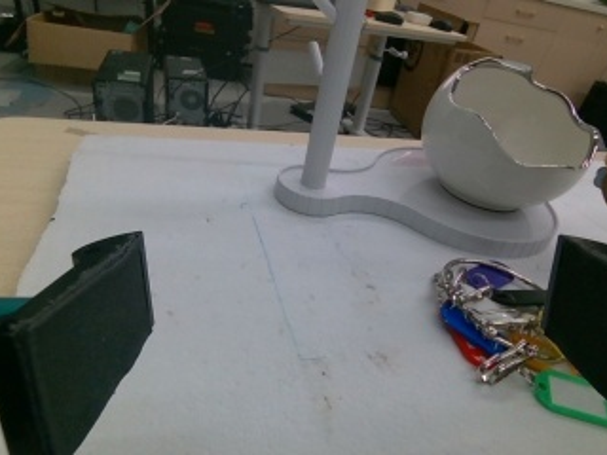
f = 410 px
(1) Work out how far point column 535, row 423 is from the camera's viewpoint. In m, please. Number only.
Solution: 0.198
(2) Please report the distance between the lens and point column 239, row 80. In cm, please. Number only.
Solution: 263.2
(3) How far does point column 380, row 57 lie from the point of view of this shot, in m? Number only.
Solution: 1.976
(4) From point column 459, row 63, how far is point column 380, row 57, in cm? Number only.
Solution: 49.1
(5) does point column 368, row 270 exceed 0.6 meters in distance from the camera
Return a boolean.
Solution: False
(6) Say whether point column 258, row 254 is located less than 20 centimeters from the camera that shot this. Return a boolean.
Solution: False
